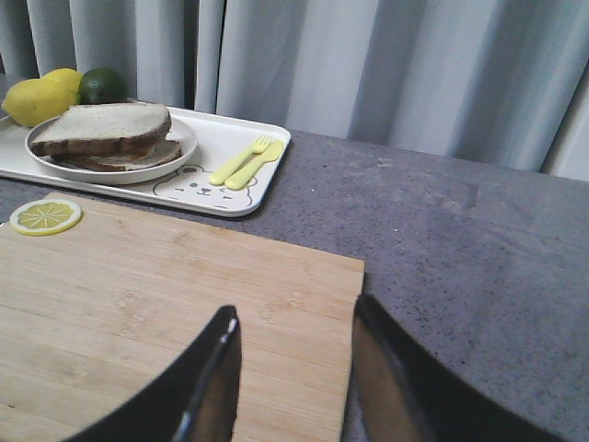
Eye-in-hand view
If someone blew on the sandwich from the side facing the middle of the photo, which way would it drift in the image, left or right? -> left
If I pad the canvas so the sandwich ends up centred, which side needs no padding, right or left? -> right
